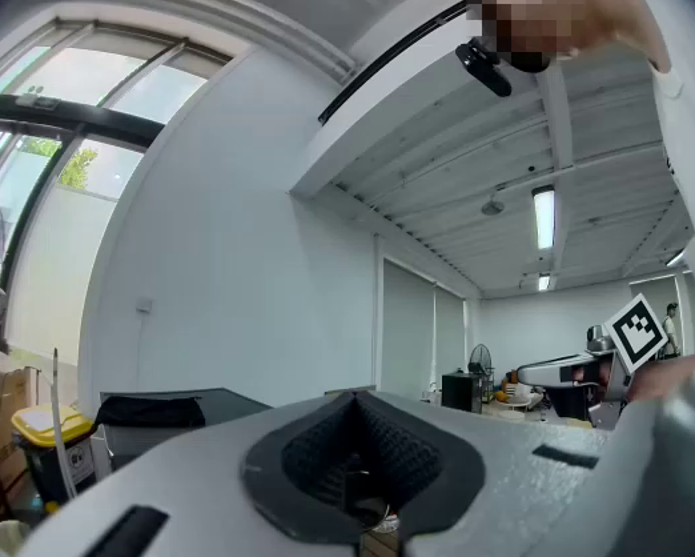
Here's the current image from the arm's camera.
<question>please estimate depth for pixel <167, 308>
A rough figure will do. Don't use digits.</question>
<answer>thirty-eight inches</answer>
<question>Which would the camera see as farther away: pixel <349, 149> or pixel <293, 148>?</question>
<answer>pixel <293, 148></answer>
<question>Which is at less depth: pixel <220, 371> or pixel <330, 268>?</question>
<answer>pixel <220, 371></answer>
<question>Say the depth of pixel <199, 416>. A rough figure will do. Don't use digits.</question>
<answer>nineteen inches</answer>
<question>Pixel <349, 149> to pixel <199, 416>, how far? A rough figure will do. Don't use digits.</question>
<answer>sixty-four inches</answer>
